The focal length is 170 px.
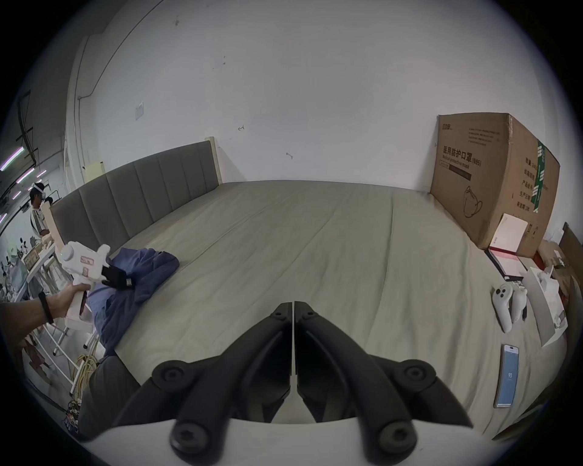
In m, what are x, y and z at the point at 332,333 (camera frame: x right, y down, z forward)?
(0.019, 0.047, 0.071)

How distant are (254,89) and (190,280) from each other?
1.131 meters

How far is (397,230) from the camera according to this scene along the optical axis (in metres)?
0.498

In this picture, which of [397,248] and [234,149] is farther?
[234,149]

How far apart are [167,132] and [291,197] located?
1442mm

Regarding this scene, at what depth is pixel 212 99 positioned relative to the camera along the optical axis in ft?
3.024

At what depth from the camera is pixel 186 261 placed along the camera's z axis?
444 mm

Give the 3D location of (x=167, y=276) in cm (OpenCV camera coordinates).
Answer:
(-34.1, 11.8, 38.6)

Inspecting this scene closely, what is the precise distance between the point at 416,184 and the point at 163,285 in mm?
1302

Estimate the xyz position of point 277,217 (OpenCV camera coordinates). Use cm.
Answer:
(-5.1, -5.9, 63.4)

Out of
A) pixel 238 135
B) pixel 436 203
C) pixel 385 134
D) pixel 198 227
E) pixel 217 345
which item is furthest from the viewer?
pixel 238 135

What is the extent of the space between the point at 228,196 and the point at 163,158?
45.6cm

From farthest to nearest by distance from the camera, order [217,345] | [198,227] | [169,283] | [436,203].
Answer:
[436,203], [198,227], [169,283], [217,345]

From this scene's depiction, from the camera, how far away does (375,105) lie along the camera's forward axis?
70.9 cm

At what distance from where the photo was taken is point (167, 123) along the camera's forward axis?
1.103 meters

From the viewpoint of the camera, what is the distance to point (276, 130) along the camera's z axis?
3.147ft

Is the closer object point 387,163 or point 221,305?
point 221,305

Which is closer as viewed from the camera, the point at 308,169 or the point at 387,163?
the point at 387,163

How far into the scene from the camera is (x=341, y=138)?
88.1cm

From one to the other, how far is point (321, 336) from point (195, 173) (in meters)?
1.198

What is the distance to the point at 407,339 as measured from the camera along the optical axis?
21.5 centimetres

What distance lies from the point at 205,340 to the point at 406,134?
121.3 centimetres

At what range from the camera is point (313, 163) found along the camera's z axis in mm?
1010
